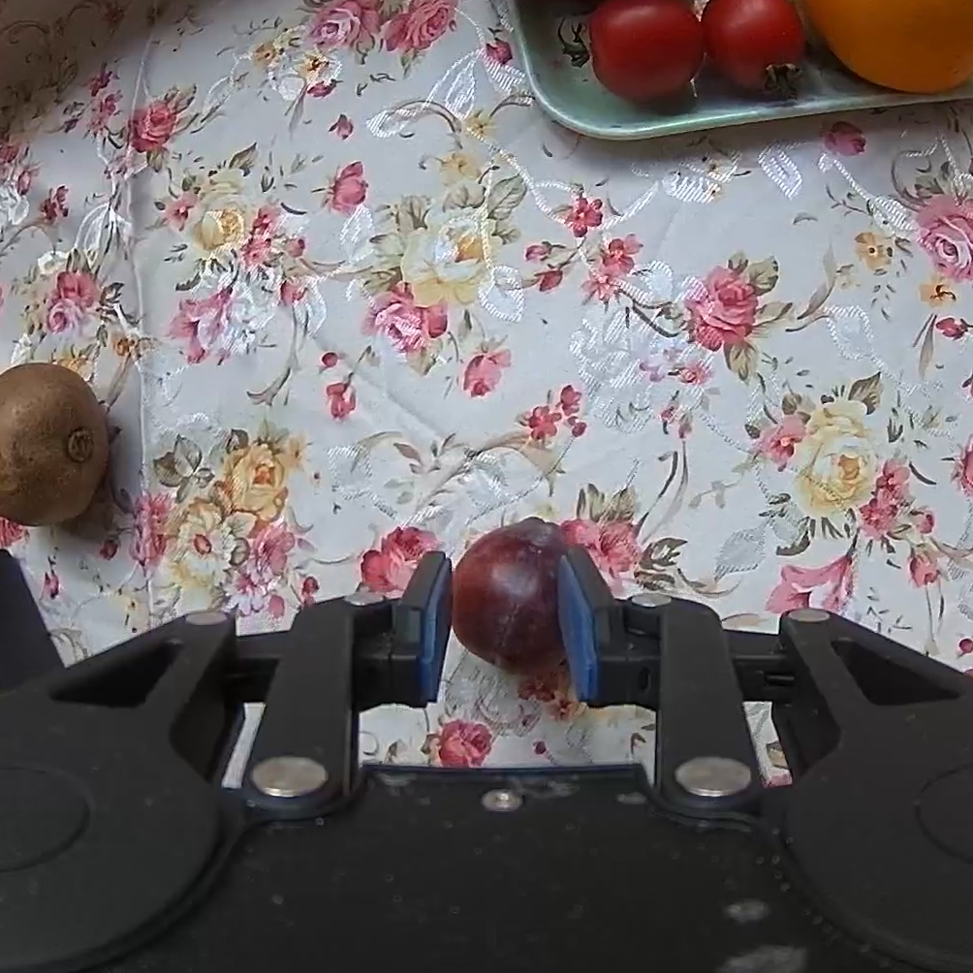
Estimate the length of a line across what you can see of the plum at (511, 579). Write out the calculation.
Physical span ≈ 3.7 cm
Endpoints: (507, 672), (514, 522)
Span in the image = √((514 - 507)² + (672 - 522)²) = 150 px
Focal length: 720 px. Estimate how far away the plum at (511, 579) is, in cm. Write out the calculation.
Distance from the camera = focal length · physical span / span in the image = 720 · 3.7 / 150 = 17.8 cm
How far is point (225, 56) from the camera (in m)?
0.228
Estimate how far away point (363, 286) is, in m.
0.207
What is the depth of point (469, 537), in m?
0.192
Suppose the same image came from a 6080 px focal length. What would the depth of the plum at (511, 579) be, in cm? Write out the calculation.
Distance from the camera = focal length · physical span / span in the image = 6080 · 3.7 / 150 = 150.0 cm
